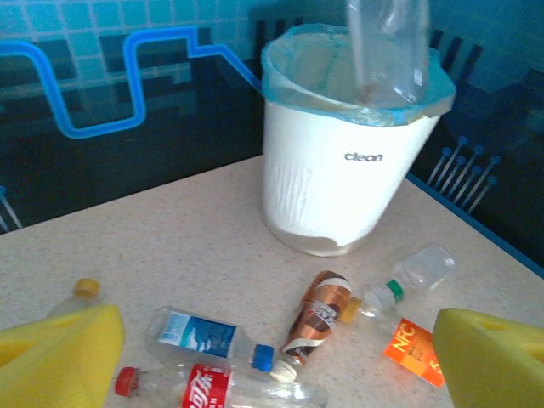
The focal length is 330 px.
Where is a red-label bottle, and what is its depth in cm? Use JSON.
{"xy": [212, 387], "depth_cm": 36.3}
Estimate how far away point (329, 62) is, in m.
0.570
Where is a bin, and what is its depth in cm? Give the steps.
Location: (340, 195)
Edge pixels: (264, 140), (427, 138)
Size in pixels = √((427 − 264)² + (140 − 138)²) = 163 px
Actual size ≈ 22.9 cm
Depth = focal length × actual size ÷ size in pixels = 330 × 22.9 ÷ 163 = 46.4 cm
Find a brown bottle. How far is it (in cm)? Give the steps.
Location: (316, 314)
Edge pixels: (277, 380), (341, 275)
Size in pixels = √((341 − 277)² + (380 − 275)²) = 123 px
Actual size ≈ 16.4 cm
Depth = focal length × actual size ÷ size in pixels = 330 × 16.4 ÷ 123 = 44.0 cm
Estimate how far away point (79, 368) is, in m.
0.075
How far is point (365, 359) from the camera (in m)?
0.464
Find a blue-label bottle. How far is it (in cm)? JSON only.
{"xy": [204, 333], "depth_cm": 41.1}
